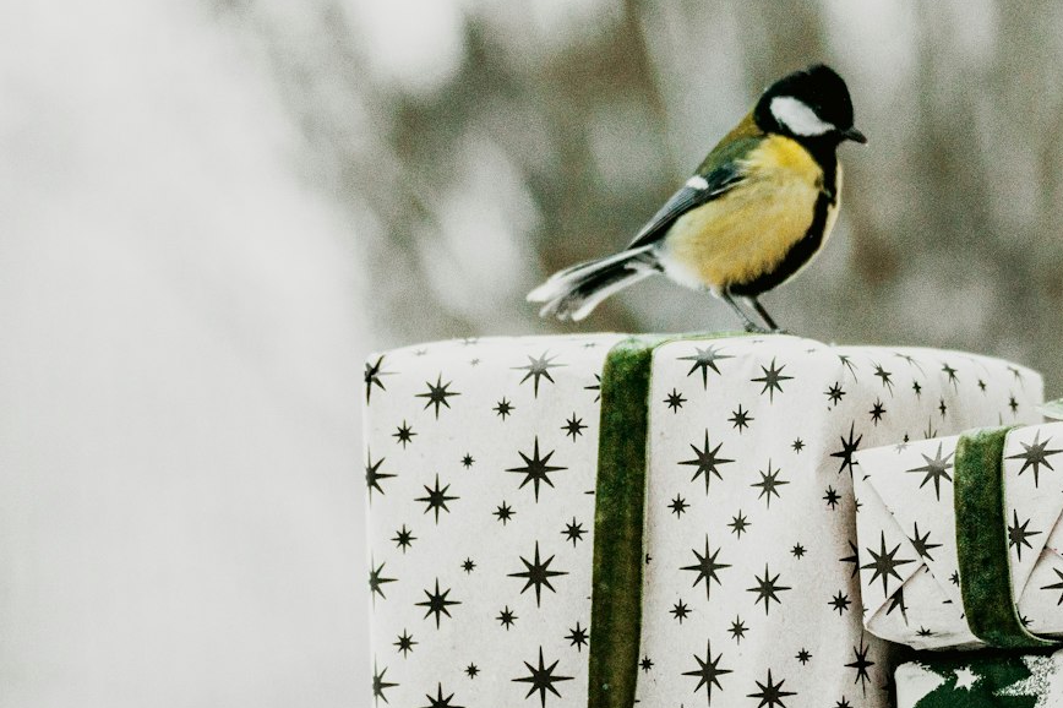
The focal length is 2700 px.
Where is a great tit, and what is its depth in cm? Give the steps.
Location: (737, 208)
Opposite edges: (561, 319), (851, 116)
Apparent size = √((851 − 561)² + (319 − 116)²) = 354 px
True size ≈ 13.7 cm
Distance = focal length × true size ÷ apparent size = 2700 × 13.7 ÷ 354 = 104.5 cm
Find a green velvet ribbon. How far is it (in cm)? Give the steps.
Location: (987, 544)
Opposite edges: (972, 430), (999, 647)
Apparent size = √((999 − 972)² + (647 − 430)²) = 219 px
True size ≈ 7.1 cm
Distance = focal length × true size ÷ apparent size = 2700 × 7.1 ÷ 219 = 87.5 cm
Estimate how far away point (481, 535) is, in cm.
95.6
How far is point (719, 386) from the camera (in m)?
0.943
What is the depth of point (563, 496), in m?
0.952
